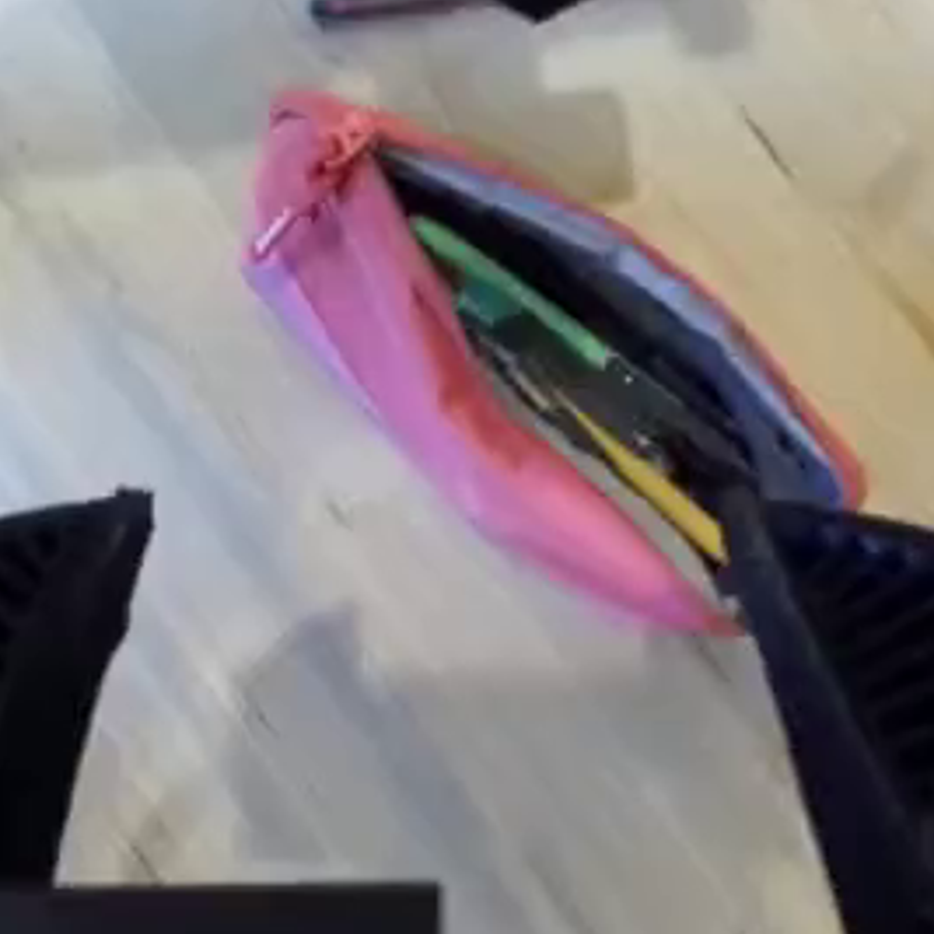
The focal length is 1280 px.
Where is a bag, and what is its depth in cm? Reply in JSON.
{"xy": [358, 169], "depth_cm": 38.0}
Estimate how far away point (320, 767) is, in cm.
45.2
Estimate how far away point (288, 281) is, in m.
0.433
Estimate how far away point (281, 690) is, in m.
0.456
